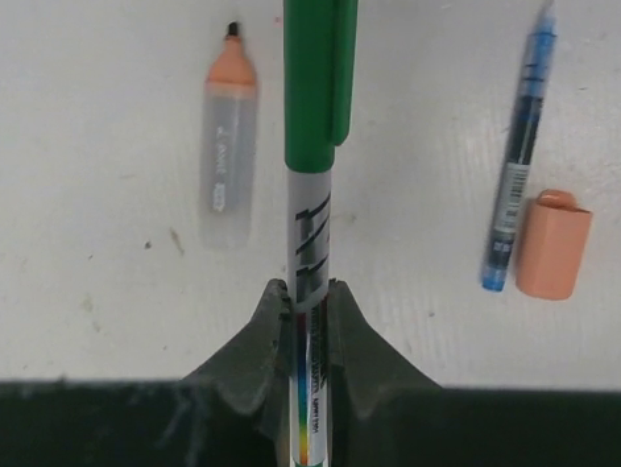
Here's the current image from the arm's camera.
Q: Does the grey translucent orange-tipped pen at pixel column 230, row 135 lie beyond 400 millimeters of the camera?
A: nope
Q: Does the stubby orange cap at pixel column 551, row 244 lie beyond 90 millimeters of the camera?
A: yep
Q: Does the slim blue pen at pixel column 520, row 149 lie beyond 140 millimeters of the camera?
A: yep
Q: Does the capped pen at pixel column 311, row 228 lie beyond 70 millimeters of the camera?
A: yep
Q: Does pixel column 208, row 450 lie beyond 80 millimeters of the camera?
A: nope
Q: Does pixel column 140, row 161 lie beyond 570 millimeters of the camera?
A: nope
